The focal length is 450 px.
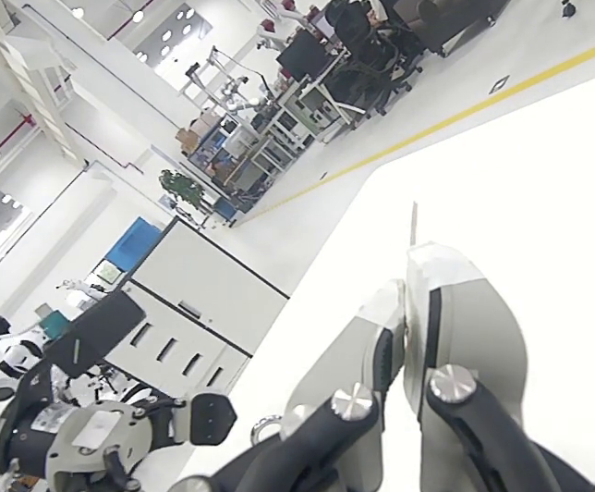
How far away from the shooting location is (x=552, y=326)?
240mm

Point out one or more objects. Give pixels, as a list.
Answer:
- key (413, 224)

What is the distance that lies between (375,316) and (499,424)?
4.2 centimetres

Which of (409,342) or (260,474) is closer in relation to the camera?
(260,474)

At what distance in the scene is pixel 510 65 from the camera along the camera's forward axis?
9.144 ft

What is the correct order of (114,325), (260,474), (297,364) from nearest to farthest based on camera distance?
1. (260,474)
2. (114,325)
3. (297,364)

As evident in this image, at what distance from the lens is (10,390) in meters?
0.37

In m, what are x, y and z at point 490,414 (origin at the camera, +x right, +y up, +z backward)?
(0.035, -0.031, -0.074)

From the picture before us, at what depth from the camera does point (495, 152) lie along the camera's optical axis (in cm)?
45.5

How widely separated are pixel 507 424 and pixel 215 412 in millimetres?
358

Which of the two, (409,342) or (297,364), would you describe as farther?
(297,364)

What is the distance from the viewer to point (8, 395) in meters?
0.37

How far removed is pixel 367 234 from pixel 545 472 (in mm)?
559

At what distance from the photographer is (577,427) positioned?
0.19 meters

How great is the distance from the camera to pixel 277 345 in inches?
24.35

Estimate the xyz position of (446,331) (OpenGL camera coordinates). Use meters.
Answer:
(0.032, -0.019, -0.092)

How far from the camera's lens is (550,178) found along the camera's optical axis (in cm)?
34.4
